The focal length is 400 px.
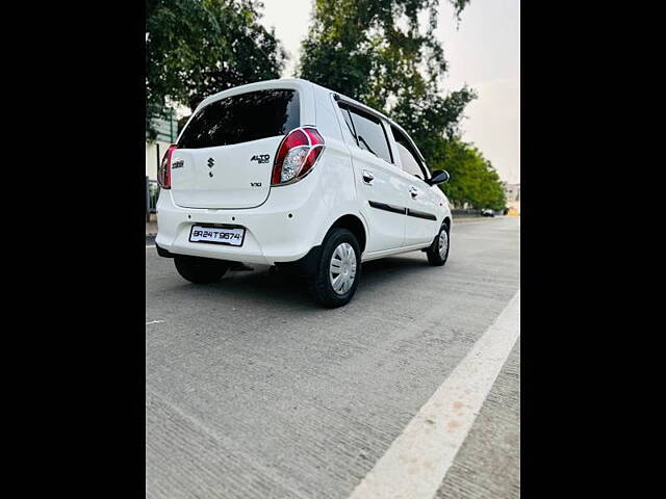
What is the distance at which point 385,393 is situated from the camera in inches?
67.6

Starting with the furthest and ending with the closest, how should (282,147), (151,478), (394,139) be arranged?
(394,139) → (282,147) → (151,478)

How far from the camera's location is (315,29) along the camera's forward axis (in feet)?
53.4

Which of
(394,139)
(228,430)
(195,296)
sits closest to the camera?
(228,430)

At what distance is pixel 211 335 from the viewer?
2.42 meters

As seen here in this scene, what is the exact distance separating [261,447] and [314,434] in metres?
0.19

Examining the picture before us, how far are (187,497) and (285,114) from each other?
2.38 metres

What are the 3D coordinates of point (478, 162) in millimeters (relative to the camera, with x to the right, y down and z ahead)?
(929, -556, 2549)

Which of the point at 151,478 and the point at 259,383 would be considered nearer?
the point at 151,478

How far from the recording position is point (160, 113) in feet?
35.8

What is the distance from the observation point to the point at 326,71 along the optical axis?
44.9 feet

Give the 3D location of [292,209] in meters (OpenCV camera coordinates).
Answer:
(-0.27, -0.27, 2.66)

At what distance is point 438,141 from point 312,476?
3779mm

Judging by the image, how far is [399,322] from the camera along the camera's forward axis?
2754 millimetres

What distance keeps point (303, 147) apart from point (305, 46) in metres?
14.4

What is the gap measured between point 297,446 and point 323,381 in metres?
0.50

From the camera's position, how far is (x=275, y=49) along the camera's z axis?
1379 cm

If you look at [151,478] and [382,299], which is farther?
[382,299]

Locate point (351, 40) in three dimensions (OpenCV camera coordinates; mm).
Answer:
(659, -7583, 14406)

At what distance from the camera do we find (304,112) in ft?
9.18

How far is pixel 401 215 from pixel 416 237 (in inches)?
21.5

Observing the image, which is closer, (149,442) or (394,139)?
(149,442)

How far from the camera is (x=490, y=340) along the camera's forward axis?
8.01 ft
